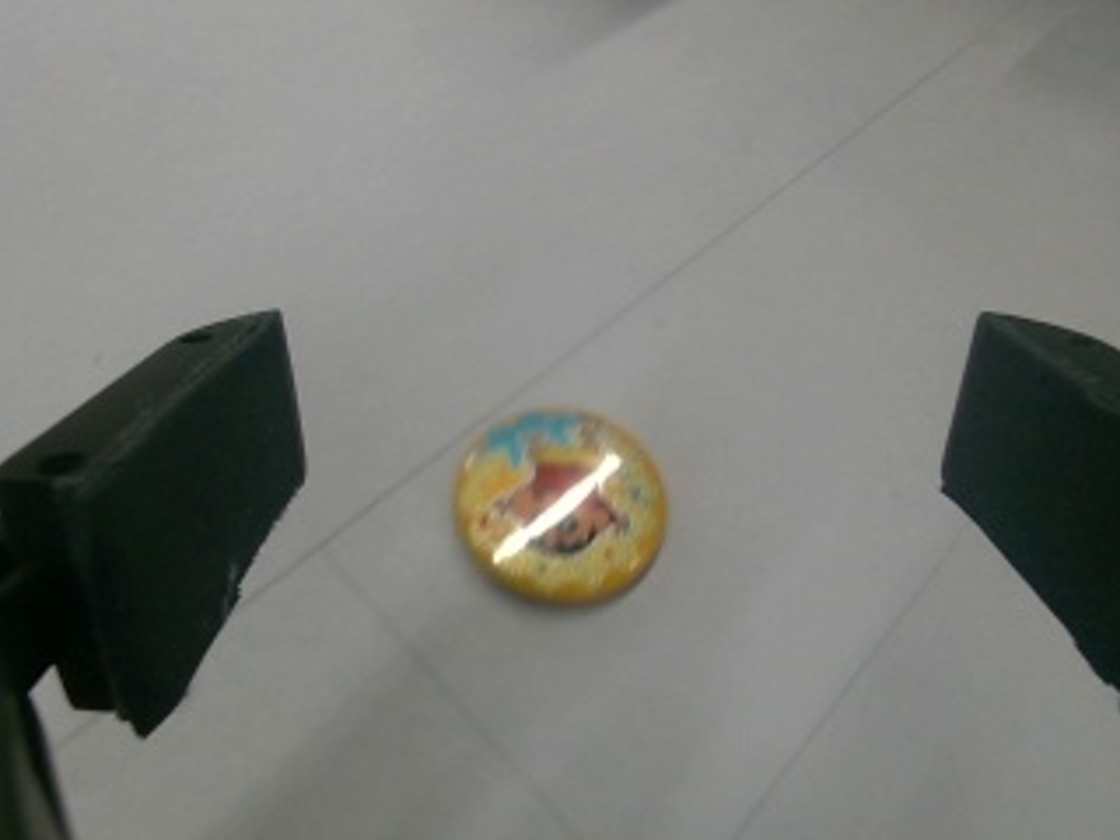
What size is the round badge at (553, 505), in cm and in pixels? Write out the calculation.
True span ≈ 4.2 cm
Opposite edges: (456, 505), (663, 505)
Apparent span = 663 − 456 = 207 px
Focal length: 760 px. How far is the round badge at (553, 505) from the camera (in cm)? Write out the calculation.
Distance = focal length × true span ÷ apparent span = 760 × 4.2 ÷ 207 = 15.4 cm
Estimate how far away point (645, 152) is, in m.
0.221
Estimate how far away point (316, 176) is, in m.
0.204
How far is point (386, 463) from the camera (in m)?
0.163
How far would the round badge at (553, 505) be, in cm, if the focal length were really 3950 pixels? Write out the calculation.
Distance = focal length × true span ÷ apparent span = 3950 × 4.2 ÷ 207 = 80.1 cm
